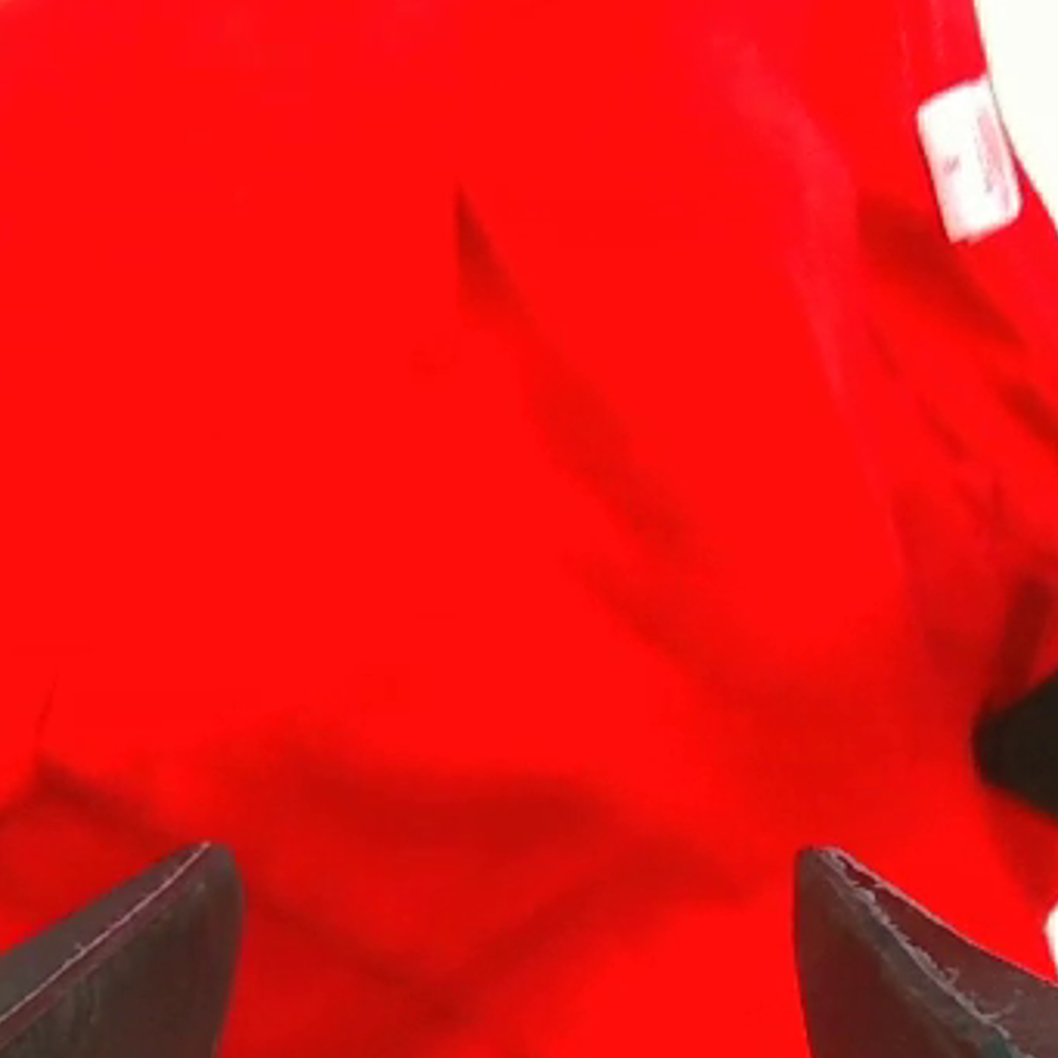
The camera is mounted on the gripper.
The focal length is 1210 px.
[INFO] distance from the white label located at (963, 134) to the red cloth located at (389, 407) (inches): 5.1
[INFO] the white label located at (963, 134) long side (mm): 29
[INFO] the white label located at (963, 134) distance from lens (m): 0.232
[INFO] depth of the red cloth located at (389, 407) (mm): 188
